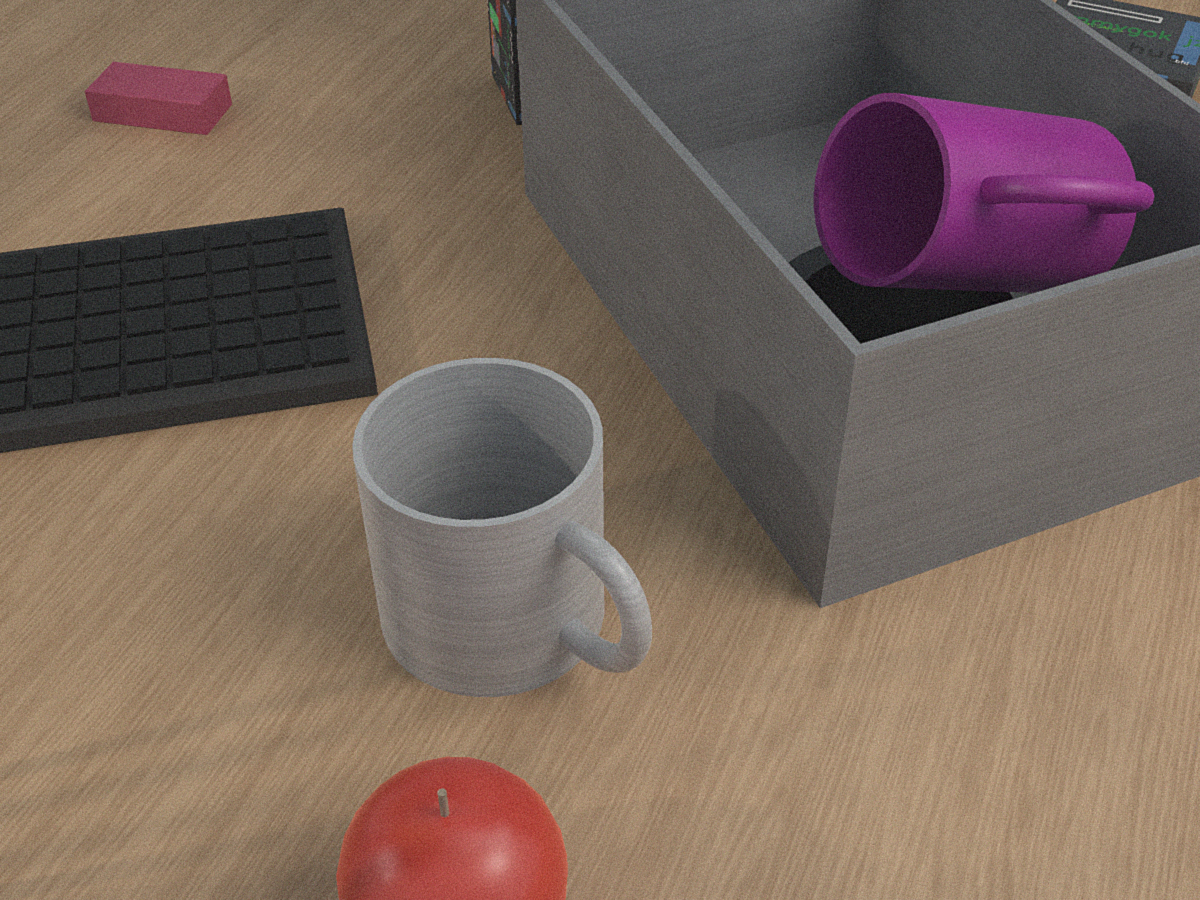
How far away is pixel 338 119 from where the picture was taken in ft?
2.649

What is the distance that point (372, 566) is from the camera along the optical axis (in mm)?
516

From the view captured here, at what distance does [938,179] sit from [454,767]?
0.320m

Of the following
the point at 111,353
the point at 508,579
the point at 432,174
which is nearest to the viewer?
the point at 508,579

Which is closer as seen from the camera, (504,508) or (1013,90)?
(504,508)

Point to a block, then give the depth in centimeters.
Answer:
(159, 98), 78.7 centimeters

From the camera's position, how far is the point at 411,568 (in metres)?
0.485

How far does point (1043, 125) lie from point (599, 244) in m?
0.201

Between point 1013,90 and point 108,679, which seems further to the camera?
point 1013,90

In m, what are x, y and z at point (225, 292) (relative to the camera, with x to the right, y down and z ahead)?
(-0.167, -0.070, 0.666)

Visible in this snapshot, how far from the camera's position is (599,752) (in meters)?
0.504

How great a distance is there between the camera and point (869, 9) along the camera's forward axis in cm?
76.0

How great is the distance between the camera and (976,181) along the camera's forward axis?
0.524m

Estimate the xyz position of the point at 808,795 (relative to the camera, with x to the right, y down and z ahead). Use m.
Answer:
(0.068, 0.114, 0.491)

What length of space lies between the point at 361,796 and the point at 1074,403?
0.928ft

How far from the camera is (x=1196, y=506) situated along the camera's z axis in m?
0.587

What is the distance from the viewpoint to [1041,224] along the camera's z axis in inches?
21.55

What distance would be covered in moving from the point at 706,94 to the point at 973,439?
0.984ft
